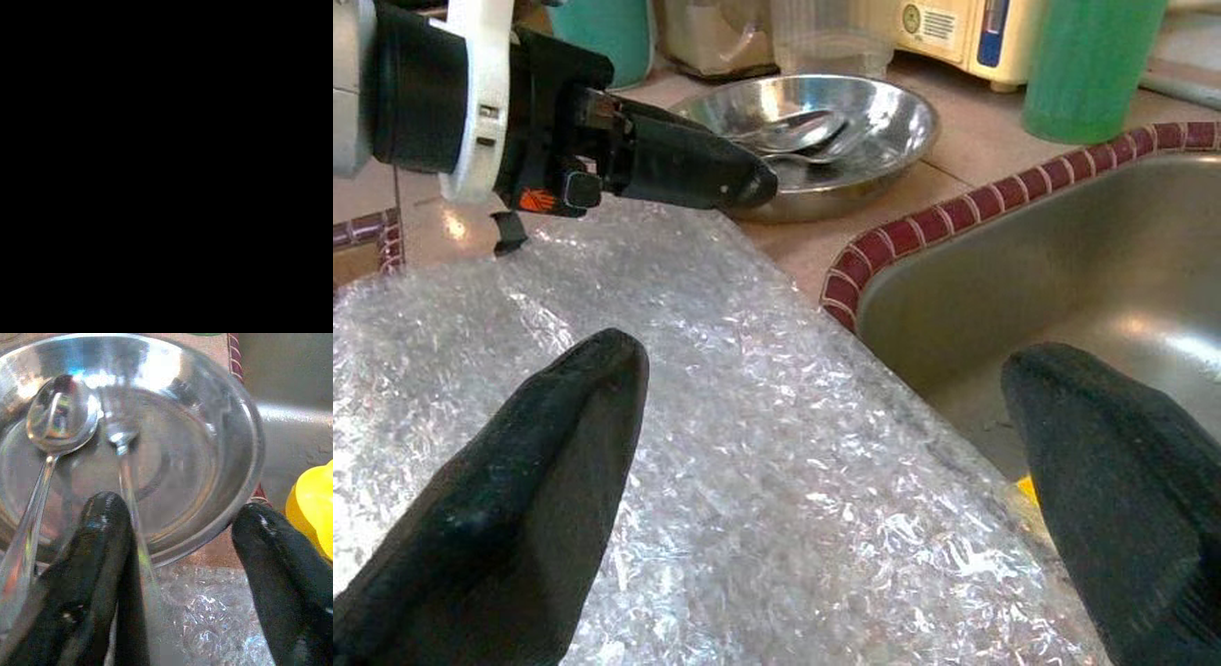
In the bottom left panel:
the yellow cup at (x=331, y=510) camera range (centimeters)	33.8
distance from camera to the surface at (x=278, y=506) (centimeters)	35.1
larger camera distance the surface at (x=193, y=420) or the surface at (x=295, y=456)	surface at (x=295, y=456)
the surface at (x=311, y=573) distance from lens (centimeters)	6.5
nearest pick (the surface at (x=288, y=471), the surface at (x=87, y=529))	surface at (x=87, y=529)
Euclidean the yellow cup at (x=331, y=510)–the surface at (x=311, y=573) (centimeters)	31.9
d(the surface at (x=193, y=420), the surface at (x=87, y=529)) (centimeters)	12.4
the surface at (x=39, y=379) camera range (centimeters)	17.0
